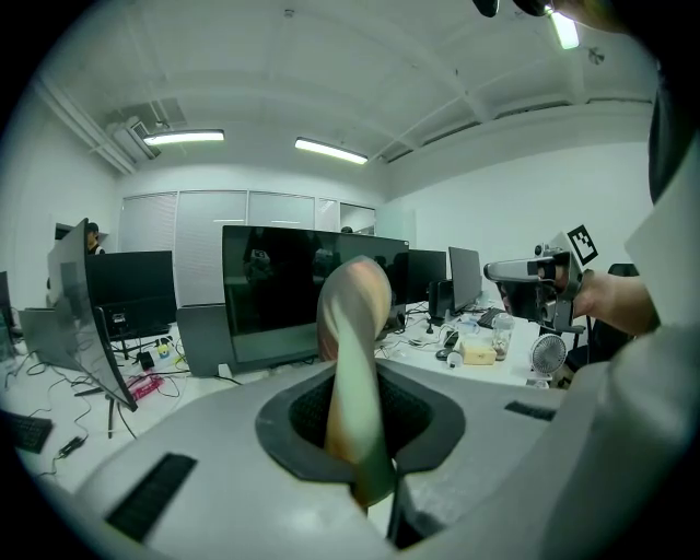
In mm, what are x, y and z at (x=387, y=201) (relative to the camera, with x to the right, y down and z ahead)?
(890, -1835, 3738)

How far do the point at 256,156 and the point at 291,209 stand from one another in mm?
1161

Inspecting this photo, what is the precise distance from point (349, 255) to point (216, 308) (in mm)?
452

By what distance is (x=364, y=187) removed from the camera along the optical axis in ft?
11.185

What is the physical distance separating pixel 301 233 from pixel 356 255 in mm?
181

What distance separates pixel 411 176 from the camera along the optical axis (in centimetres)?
302.8

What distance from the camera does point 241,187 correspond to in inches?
88.96

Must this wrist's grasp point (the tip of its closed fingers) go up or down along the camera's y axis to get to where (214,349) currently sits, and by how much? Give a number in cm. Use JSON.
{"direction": "down", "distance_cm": 18.1}

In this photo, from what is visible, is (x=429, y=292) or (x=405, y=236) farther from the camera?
(x=405, y=236)

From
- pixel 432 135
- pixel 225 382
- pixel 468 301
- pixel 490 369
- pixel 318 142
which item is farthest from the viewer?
pixel 432 135

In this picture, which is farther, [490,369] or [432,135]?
[432,135]

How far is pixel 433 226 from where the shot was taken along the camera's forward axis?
8.664ft

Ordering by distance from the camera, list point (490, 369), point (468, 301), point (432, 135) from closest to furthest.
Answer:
point (490, 369) → point (468, 301) → point (432, 135)

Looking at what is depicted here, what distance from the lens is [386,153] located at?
3.347 meters

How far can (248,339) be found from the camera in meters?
0.377

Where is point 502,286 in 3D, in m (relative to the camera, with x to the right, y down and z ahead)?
(0.248, 0.014, 0.214)

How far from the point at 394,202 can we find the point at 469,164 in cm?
165.7

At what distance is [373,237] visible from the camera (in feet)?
1.791

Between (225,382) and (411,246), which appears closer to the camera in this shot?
(225,382)

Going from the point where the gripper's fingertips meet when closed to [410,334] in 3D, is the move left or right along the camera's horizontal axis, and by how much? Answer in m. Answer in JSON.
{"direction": "right", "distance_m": 0.313}

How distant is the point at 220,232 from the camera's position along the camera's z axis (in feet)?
7.228

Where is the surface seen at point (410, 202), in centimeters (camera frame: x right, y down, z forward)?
(121.6, -152.2, 308.7)

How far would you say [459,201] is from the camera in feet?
7.150

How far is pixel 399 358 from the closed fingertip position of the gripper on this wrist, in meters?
0.603

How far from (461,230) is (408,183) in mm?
1640

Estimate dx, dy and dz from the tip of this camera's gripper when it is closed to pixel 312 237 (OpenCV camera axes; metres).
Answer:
(-0.114, -0.162, 0.330)

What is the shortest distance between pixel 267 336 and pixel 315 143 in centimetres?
261.3
